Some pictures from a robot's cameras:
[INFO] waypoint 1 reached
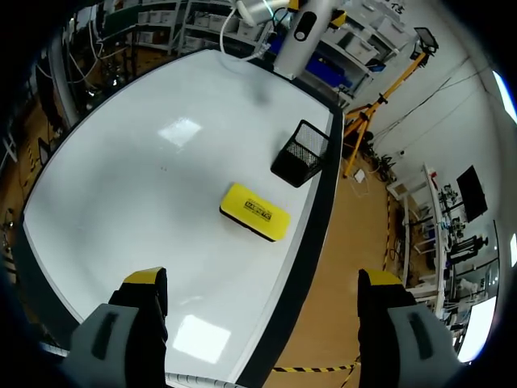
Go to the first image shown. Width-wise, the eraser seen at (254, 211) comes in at 5.1 cm.
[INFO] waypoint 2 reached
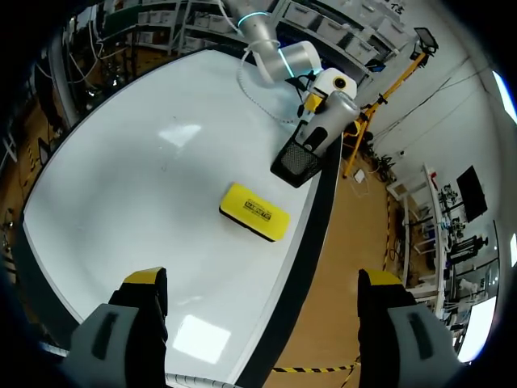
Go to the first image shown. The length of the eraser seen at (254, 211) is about 11.3 cm.
